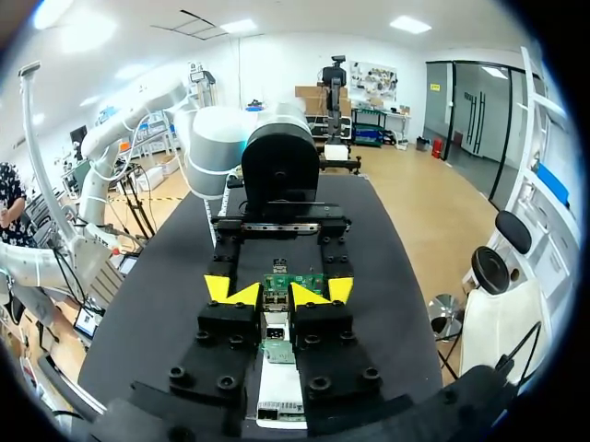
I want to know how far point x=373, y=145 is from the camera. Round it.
Point x=373, y=145 has a depth from the camera of 3.4 m.
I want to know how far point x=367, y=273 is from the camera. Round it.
Point x=367, y=273 has a depth from the camera of 0.4 m.
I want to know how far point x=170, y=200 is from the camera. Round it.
Point x=170, y=200 has a depth from the camera of 2.2 m.
